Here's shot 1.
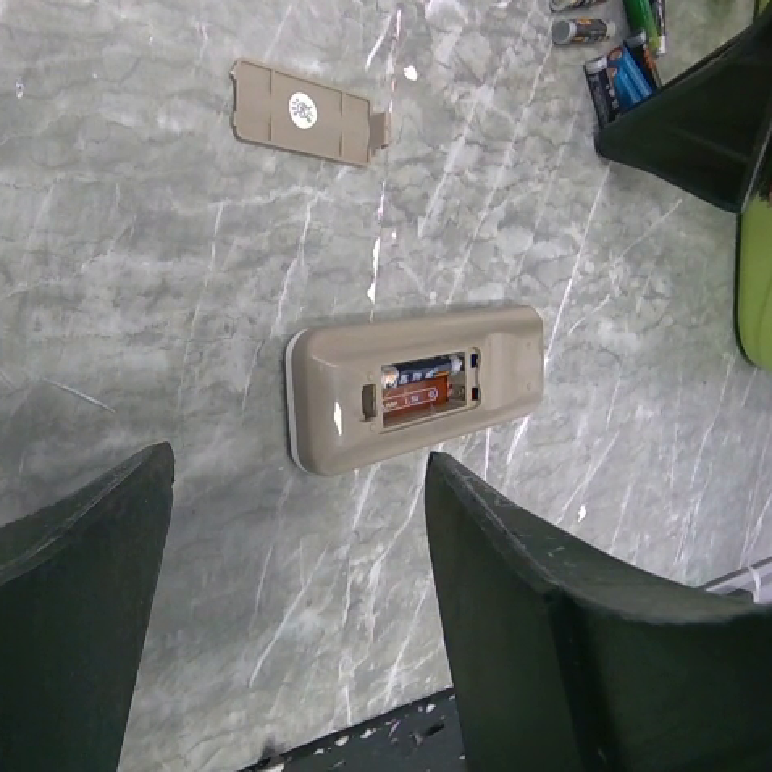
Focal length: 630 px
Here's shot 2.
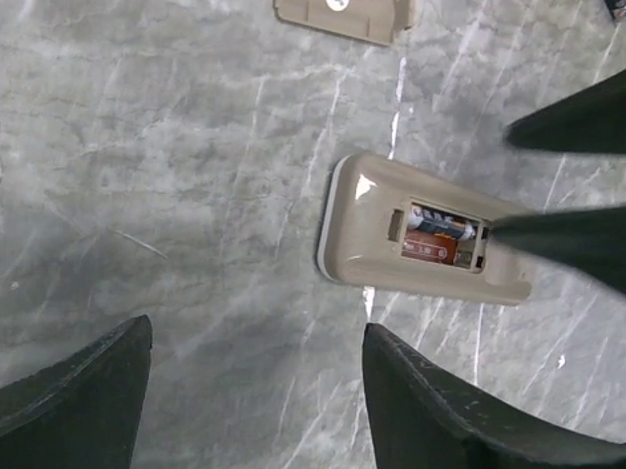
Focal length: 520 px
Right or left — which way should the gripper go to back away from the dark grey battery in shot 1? Left.
